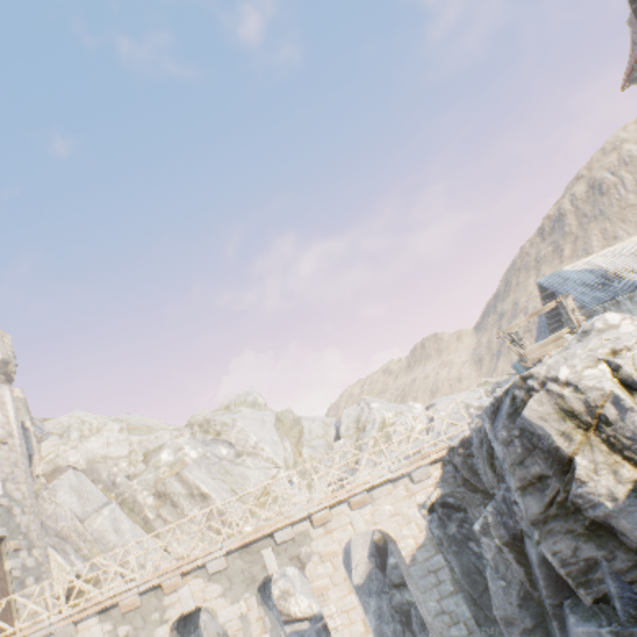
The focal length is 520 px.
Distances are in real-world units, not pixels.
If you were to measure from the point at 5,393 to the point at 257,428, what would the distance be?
63.9 ft

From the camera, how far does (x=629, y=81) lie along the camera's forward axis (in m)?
22.5

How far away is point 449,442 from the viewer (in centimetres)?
1806

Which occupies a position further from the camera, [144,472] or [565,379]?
[144,472]

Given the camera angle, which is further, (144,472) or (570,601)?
(144,472)

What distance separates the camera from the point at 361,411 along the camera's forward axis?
42.4 meters

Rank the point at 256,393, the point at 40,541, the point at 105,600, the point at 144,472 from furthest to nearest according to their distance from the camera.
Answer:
the point at 256,393 → the point at 144,472 → the point at 40,541 → the point at 105,600

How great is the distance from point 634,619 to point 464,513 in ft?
34.1

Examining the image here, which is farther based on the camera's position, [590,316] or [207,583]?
[590,316]

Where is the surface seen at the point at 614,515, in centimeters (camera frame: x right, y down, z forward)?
(501, 337, 961)

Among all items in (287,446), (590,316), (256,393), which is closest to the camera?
(590,316)

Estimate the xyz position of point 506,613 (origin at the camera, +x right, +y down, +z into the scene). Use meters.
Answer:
(4.67, 7.47, 13.96)

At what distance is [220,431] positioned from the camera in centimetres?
4061

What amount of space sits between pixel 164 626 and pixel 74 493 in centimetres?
1592

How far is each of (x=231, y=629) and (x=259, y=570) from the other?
1.88 m

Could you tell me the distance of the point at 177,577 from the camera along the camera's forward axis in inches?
660

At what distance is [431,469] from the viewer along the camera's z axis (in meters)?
18.1

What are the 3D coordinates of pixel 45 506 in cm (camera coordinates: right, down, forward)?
(-1509, 1030, 2753)

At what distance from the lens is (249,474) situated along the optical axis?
36.1 meters

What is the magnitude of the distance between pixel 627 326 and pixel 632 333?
0.19 metres

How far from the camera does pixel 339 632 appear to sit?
16.4 metres

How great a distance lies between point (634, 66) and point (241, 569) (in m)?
23.8

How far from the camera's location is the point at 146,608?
16663 millimetres
